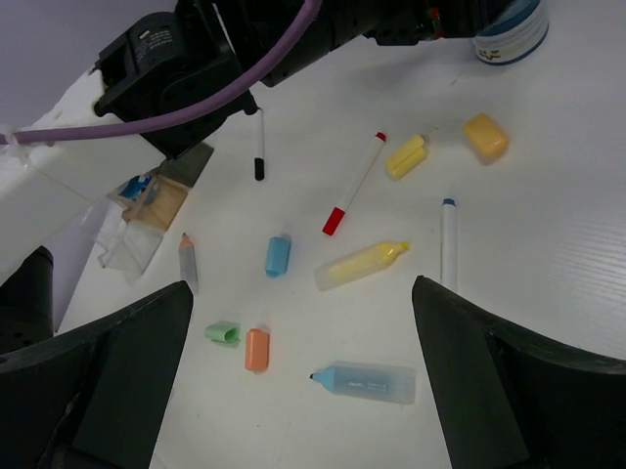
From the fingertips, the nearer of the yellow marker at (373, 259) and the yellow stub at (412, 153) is the yellow marker.
